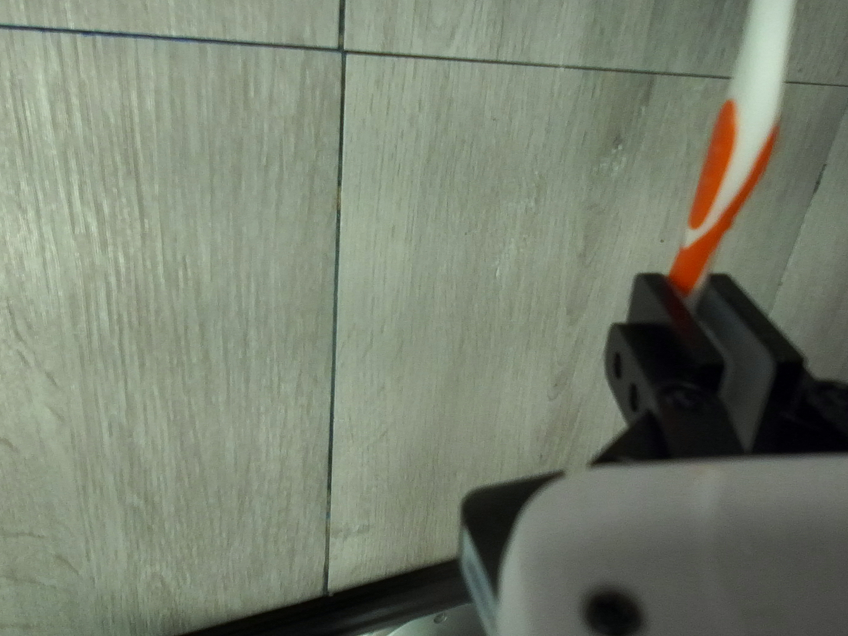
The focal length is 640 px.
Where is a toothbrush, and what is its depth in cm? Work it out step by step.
Pixel: (744, 135)
Edges: (711, 140), (769, 157)
Apparent size = sqrt((769 - 711)^2 + (157 - 140)^2) = 60 px
Physical size ≈ 1.1 cm
Depth = focal length * physical size / apparent size = 640 * 1.1 / 60 = 11.7 cm
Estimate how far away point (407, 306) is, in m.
0.314
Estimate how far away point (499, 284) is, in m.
0.331
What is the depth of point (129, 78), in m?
0.224
